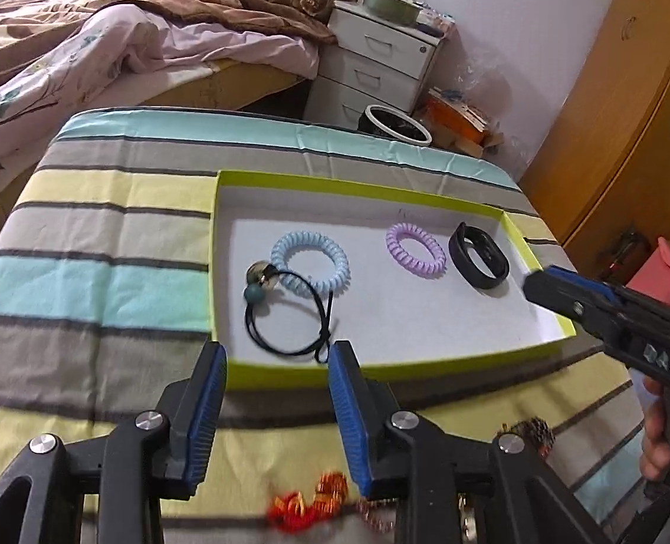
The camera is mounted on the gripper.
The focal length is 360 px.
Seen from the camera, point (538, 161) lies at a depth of 143 cm.
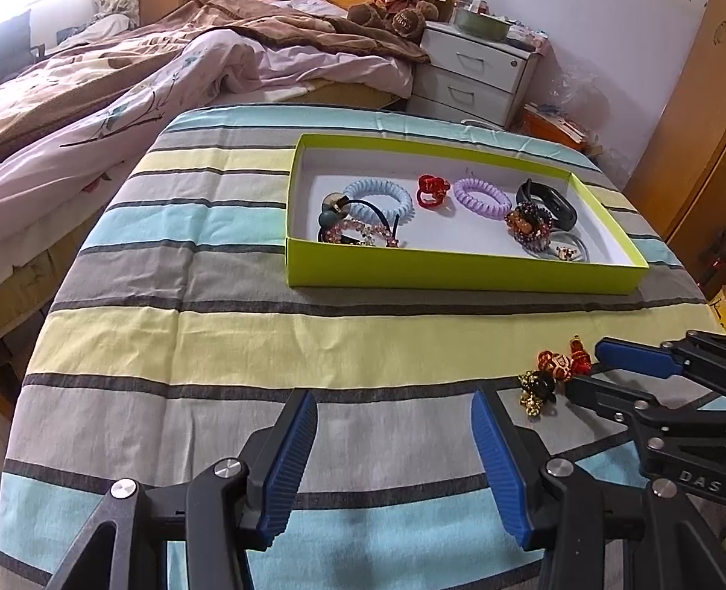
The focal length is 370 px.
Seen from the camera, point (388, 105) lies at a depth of 125 cm.
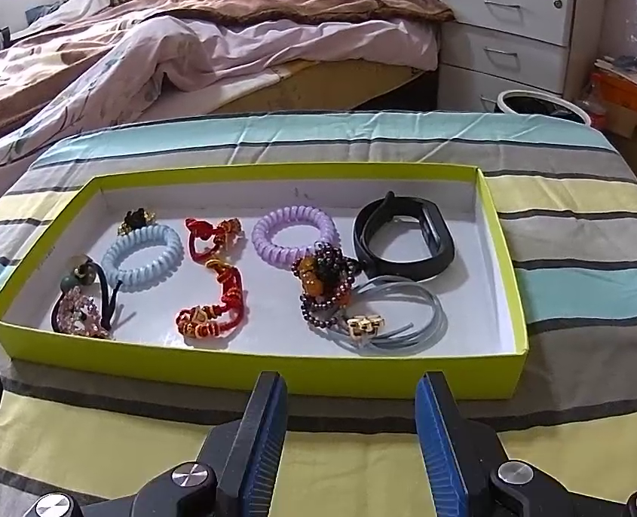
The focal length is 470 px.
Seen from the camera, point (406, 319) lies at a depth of 23 cm.
